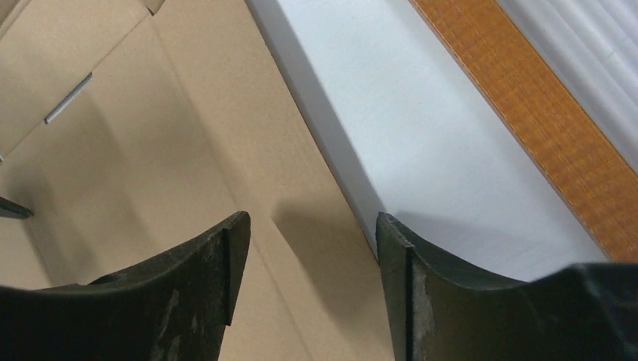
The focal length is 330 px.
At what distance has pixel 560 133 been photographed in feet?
0.344

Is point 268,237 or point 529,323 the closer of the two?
point 529,323

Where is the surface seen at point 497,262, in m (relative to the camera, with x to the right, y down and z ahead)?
(0.071, 0.034, 0.134)

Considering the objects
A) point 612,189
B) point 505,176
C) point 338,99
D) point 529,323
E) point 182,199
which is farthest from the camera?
point 182,199

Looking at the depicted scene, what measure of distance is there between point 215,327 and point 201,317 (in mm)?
14

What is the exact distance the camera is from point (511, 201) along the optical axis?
5.11 inches

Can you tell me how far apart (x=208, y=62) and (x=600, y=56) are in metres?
0.170

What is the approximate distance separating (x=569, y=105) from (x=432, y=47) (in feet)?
0.181

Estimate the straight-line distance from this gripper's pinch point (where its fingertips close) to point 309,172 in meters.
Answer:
0.024

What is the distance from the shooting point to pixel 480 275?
0.240 feet

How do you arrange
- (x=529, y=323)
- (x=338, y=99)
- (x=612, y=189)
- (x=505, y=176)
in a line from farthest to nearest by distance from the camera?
(x=338, y=99)
(x=505, y=176)
(x=612, y=189)
(x=529, y=323)

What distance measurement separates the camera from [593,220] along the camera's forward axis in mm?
104

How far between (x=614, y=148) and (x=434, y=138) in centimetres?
5.8

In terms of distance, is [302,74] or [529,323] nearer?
[529,323]

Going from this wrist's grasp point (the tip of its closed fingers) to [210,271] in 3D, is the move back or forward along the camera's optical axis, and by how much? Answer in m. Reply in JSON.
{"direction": "back", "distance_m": 0.055}

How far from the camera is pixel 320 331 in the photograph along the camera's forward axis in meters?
0.165

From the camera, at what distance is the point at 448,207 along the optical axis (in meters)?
0.138

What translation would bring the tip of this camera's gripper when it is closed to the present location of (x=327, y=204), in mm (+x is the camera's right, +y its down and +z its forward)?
(7, -7, 8)

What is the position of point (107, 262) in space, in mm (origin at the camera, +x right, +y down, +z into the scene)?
(-144, 55, 214)

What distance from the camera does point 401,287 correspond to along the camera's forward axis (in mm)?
93

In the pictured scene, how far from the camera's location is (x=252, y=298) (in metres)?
0.177

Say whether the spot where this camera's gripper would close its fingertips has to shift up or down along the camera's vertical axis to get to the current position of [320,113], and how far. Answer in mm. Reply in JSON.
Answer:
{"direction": "up", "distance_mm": 50}

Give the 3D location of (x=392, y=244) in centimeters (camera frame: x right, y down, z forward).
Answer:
(2.2, 2.1, 10.6)

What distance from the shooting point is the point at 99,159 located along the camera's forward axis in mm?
208

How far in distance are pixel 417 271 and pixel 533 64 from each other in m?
0.080

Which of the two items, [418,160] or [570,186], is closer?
[570,186]
